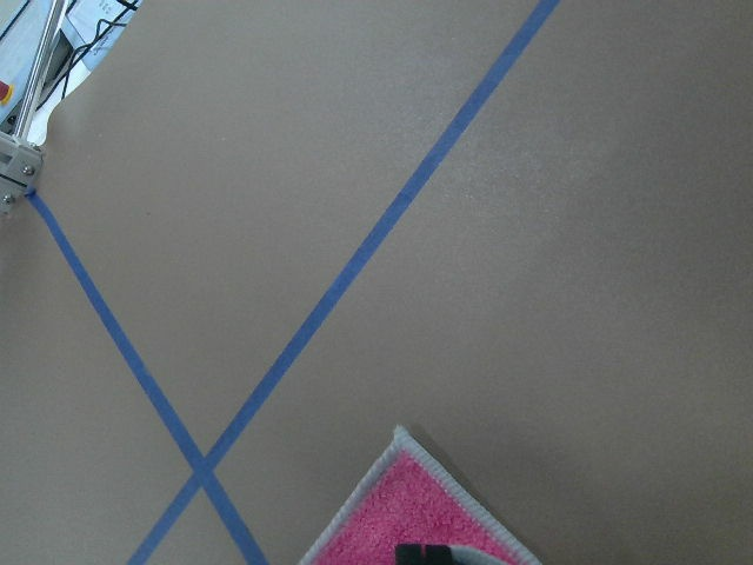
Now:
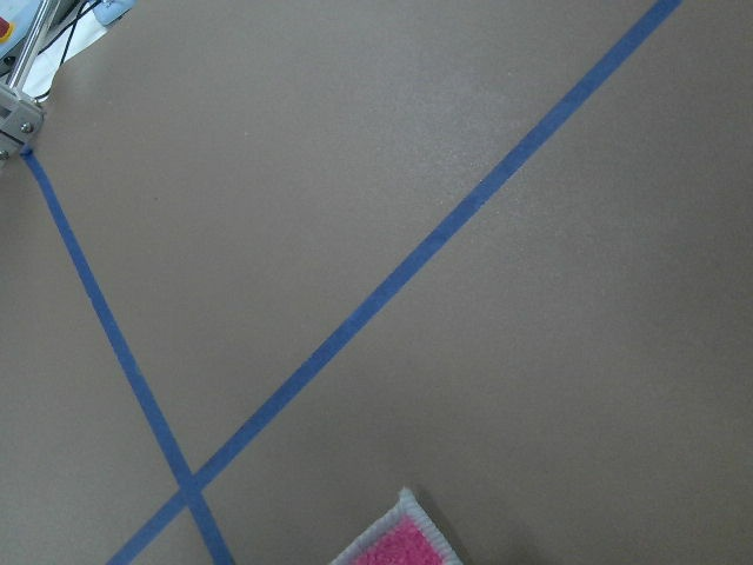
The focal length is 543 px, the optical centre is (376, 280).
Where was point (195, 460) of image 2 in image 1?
[205, 443]
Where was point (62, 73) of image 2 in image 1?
[55, 117]
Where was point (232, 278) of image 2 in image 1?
[223, 271]
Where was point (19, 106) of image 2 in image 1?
[19, 151]
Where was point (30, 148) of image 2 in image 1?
[33, 189]
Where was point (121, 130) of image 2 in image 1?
[112, 157]
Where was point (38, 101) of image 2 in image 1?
[36, 145]
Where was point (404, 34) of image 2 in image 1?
[355, 22]
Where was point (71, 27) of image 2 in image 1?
[64, 79]
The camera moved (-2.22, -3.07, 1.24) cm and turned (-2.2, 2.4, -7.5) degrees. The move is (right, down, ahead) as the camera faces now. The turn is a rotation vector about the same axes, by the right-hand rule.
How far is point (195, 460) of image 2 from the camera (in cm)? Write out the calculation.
Match in image 1: (205, 443)
Lens distortion: small
With the camera's turn undone = (205, 443) rotated by (2.2, -2.4, 7.5) degrees = (163, 398)
Disparity in y = 398 - 460 = -62 px
Pixels from centre = 398 - 280 = 118 px
Depth = (focal length * move down - pixels from centre * move ahead) / disparity = (543 * (-3.07) - 118 * 1.24) / (-62) = (-1667.01 - 146.32) / (-62) = -1813.33 / (-62) = 29.2 cm
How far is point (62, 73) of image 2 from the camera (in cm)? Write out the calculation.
Match in image 1: (55, 117)
Lens distortion: small
With the camera's turn undone = (55, 117) rotated by (2.2, -2.4, 7.5) degrees = (45, 46)
Disparity in y = 46 - 73 = -27 px
Pixels from centre = 46 - 280 = -234 px
Depth = (focal length * move down - pixels from centre * move ahead) / disparity = (543 * (-3.07) - (-234) * 1.24) / (-27) = (-1667.01 - (-290.16)) / (-27) = -1376.85 / (-27) = 51.0 cm
